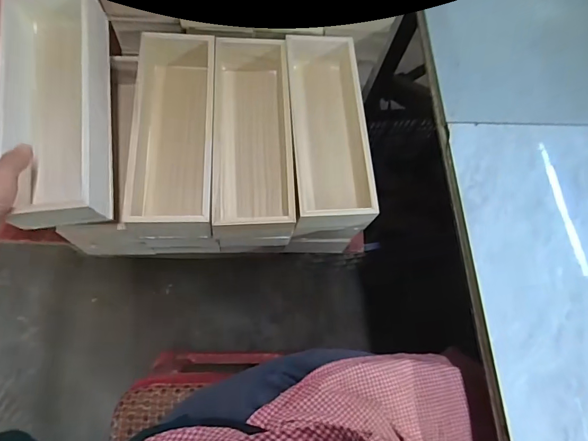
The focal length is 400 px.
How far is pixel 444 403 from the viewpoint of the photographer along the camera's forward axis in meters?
0.452

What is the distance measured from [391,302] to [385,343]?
10.5cm

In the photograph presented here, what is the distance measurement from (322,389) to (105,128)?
0.386 metres

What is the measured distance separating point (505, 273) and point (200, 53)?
0.496 metres

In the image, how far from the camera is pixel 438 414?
0.446m

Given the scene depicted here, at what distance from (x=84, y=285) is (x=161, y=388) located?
24.27 inches

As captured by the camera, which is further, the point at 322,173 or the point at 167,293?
the point at 167,293

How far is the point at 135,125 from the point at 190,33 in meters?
0.171

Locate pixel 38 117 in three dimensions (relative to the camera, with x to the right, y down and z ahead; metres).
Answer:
(-0.312, -0.125, 0.478)

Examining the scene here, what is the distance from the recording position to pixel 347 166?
0.583m

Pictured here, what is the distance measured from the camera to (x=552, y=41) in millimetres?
562

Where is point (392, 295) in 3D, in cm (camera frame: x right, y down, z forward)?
(25.2, 19.3, 103.4)

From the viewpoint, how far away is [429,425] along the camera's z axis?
43.8 cm

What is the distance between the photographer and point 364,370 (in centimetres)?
42.1

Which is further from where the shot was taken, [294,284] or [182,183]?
[294,284]

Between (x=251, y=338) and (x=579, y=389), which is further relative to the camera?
(x=251, y=338)

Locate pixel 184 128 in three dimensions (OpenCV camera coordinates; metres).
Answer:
(-0.157, -0.133, 0.568)

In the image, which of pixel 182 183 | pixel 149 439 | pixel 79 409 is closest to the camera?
pixel 149 439

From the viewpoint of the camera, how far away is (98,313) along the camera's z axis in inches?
39.19

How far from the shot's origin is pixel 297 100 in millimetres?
604

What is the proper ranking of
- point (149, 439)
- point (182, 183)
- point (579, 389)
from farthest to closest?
point (182, 183) → point (579, 389) → point (149, 439)

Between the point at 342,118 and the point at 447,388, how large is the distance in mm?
394

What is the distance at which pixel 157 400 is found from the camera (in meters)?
0.505
